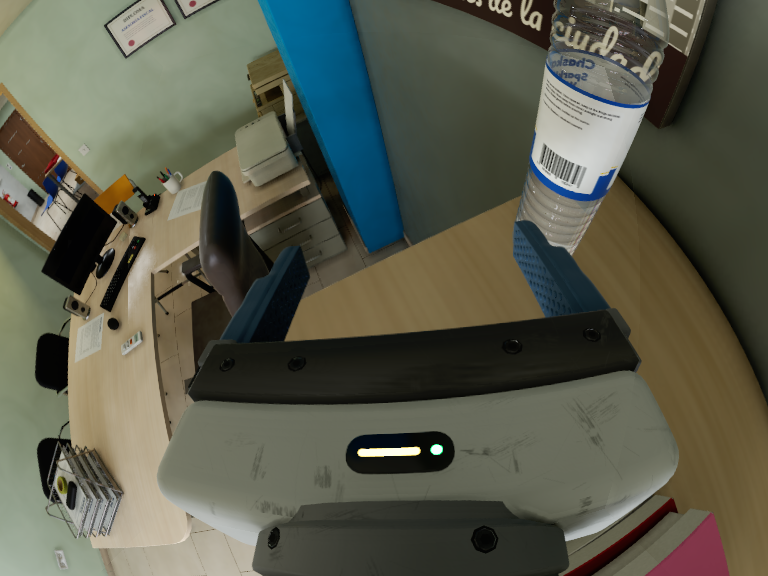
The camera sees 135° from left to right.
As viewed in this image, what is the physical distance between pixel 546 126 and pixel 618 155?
0.156 ft

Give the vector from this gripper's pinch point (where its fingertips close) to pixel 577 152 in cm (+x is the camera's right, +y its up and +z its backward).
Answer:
(9.9, 5.8, 0.8)

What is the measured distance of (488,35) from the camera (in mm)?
381

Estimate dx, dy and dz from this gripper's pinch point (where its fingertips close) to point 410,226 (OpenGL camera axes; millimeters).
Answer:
(129, 307, -1546)

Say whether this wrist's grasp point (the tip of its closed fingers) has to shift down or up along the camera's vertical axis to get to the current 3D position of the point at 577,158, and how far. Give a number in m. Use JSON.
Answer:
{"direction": "up", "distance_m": 0.056}

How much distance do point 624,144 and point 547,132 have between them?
0.158 feet

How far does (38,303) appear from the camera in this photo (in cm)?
179.5

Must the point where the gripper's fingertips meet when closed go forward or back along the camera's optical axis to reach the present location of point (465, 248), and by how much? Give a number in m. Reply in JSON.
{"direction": "forward", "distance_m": 0.138}

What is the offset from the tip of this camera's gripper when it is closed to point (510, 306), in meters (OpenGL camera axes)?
(0.098, -0.036, -0.106)

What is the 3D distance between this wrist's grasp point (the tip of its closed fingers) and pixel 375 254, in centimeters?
183.2

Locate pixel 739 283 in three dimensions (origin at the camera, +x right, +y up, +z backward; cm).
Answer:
(35.6, 0.5, -18.6)

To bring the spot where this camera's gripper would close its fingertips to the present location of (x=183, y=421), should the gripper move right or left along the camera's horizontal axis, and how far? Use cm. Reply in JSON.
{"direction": "left", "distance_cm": 5.9}

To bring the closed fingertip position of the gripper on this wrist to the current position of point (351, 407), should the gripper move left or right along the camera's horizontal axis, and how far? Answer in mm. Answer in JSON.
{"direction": "left", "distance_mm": 19}

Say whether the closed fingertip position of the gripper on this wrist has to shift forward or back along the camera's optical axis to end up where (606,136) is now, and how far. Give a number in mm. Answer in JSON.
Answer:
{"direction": "back", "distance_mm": 27}

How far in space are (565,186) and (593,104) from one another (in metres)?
0.065

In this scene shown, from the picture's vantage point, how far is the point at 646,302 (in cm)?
24.2

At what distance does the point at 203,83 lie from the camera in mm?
1855

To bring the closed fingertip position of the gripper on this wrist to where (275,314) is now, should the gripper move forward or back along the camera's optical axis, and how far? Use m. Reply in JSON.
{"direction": "back", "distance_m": 0.034}

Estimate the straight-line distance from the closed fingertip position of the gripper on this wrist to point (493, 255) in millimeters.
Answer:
159

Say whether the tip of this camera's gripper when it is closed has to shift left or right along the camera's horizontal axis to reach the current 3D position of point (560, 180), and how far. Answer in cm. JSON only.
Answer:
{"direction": "right", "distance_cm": 10.1}
